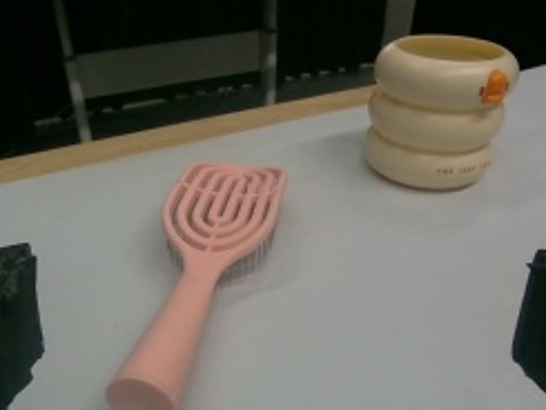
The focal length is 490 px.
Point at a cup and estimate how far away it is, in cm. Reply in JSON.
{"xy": [446, 74], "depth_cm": 33.4}
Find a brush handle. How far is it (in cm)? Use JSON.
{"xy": [148, 384], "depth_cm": 19.5}
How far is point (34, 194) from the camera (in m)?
0.395
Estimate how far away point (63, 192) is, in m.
0.396
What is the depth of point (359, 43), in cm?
248.7
